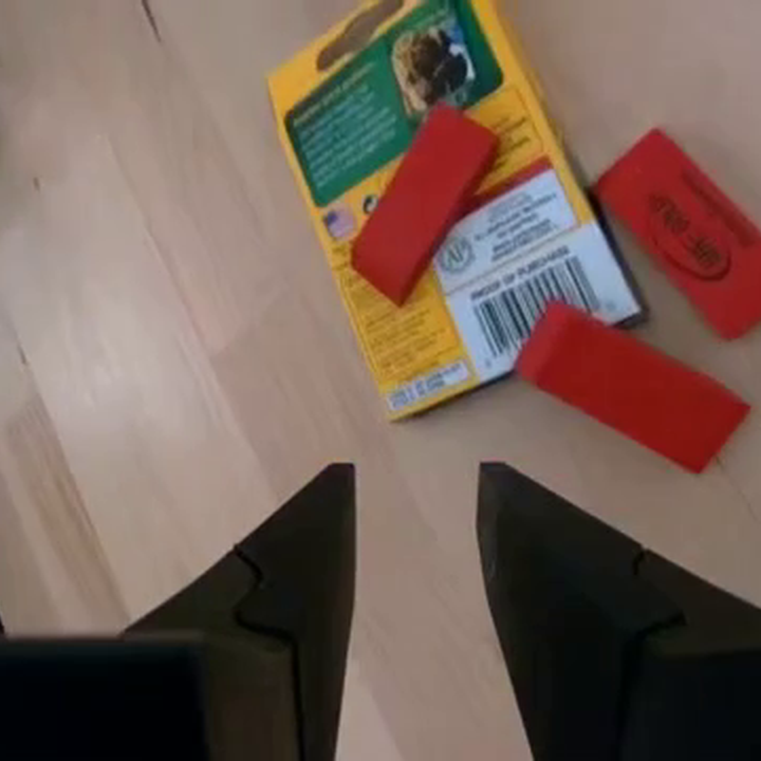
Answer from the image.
Which side would I find the small red eraser located at (715, 254) on relative to my fingers, left or right?

right

fingertips to the small red eraser located at (715, 254), forward component along the tool axis only?

55mm

Tell me whether the small red eraser located at (715, 254) is above or below the gripper axis in the wrist view, and how far.

28mm up

